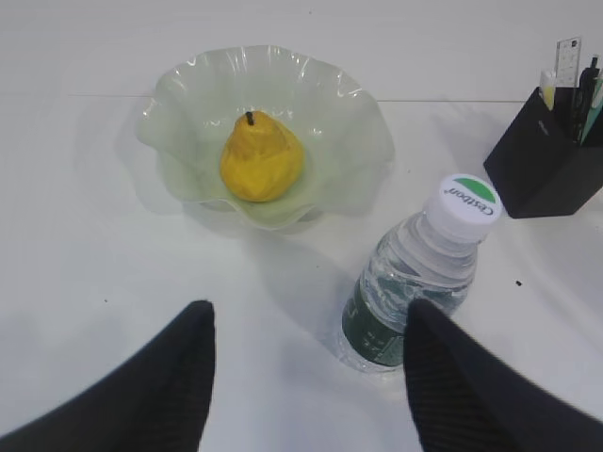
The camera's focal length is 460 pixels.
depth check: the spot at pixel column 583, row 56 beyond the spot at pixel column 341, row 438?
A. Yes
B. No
A. Yes
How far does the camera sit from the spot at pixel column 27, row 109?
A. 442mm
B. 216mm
A. 442mm
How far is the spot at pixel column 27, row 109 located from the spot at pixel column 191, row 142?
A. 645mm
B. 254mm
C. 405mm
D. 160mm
D. 160mm
